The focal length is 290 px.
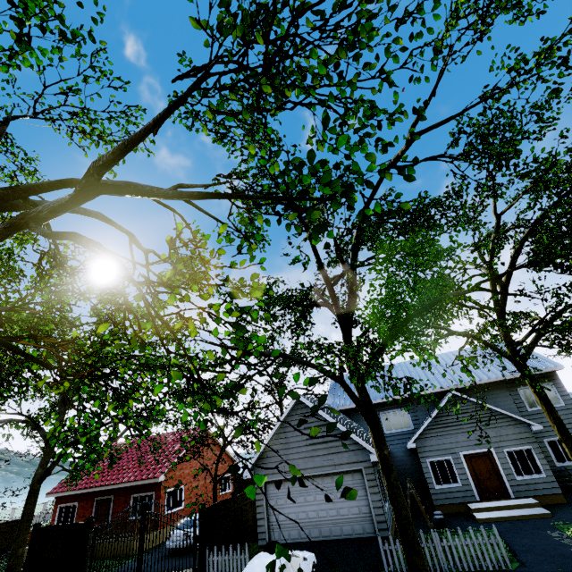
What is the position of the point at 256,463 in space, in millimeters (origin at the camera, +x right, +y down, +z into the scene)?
(-1562, 9256, 14922)

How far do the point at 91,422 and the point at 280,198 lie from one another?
18.7 ft

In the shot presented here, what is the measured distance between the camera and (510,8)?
671 centimetres

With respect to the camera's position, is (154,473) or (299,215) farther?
(154,473)

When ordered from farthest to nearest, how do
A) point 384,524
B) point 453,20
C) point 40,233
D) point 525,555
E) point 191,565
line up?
point 191,565 → point 384,524 → point 525,555 → point 453,20 → point 40,233

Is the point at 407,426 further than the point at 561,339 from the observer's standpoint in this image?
Yes

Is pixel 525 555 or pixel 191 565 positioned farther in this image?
pixel 191 565

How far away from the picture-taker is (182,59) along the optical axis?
23.5ft

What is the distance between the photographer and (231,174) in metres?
10.4

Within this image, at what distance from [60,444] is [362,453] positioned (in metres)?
12.2

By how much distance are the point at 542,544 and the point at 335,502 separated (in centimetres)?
755

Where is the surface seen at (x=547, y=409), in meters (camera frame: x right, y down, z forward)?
(10.98, 5.20, 12.02)

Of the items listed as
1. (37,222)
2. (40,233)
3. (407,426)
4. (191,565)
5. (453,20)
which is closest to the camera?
(40,233)

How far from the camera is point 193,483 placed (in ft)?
74.8

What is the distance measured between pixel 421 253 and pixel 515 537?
469 inches

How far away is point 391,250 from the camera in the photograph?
31.9 feet

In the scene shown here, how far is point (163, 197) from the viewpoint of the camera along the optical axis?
332 cm

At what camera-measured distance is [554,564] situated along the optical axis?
905 centimetres

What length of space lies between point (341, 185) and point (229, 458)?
105 feet

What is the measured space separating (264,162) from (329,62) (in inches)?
58.1

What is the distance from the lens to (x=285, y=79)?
364 cm

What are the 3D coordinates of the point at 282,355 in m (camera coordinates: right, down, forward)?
(-0.11, 2.47, 10.20)

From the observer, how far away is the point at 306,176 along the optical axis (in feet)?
8.93
